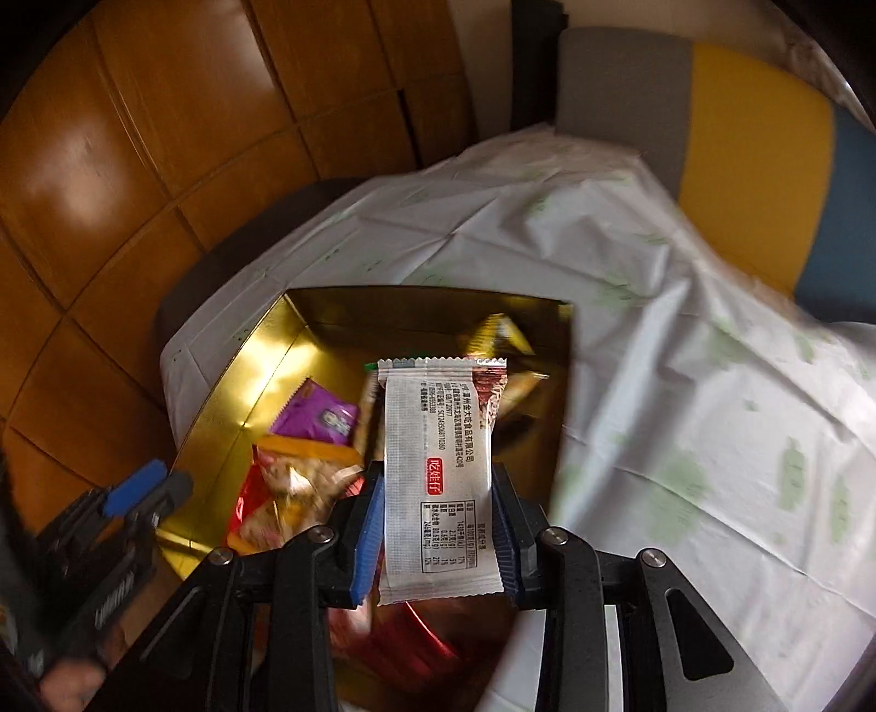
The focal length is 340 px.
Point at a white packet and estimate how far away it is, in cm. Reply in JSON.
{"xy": [438, 438], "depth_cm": 11.1}
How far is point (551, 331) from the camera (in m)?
0.238
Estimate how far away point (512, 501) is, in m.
0.097
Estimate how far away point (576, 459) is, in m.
0.207
